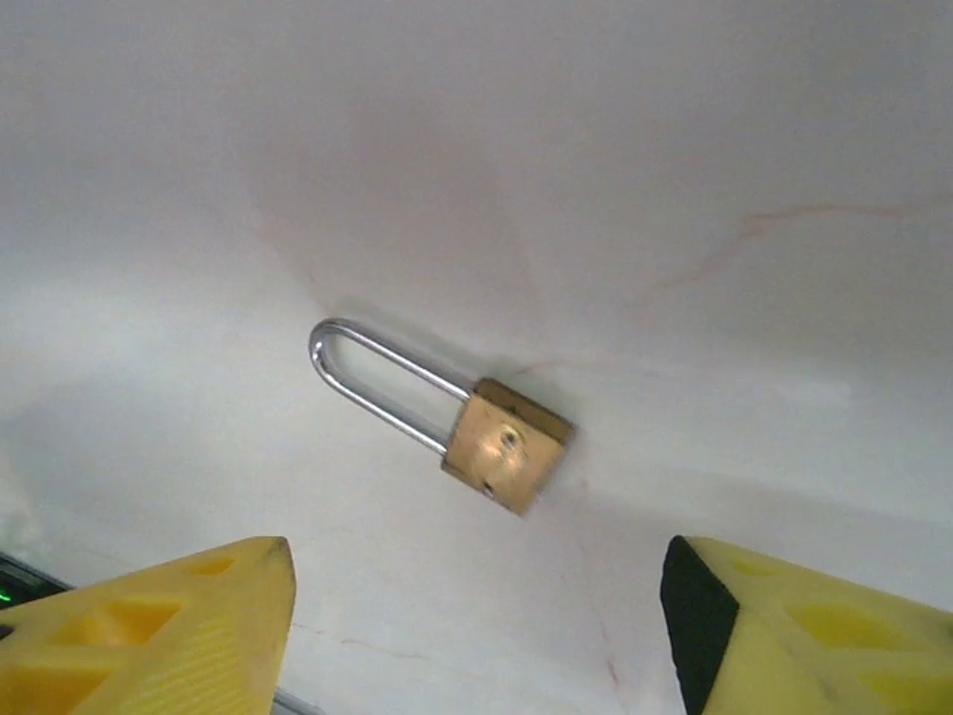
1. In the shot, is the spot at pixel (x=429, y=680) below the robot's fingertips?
Yes.
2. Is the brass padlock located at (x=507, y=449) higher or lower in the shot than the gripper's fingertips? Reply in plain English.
In the shot, the brass padlock located at (x=507, y=449) appears higher than the gripper's fingertips.
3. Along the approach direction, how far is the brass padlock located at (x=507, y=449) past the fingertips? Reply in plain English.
Along the gripper's pointing direction, the brass padlock located at (x=507, y=449) lies ahead of the fingertips by 1.8 in.
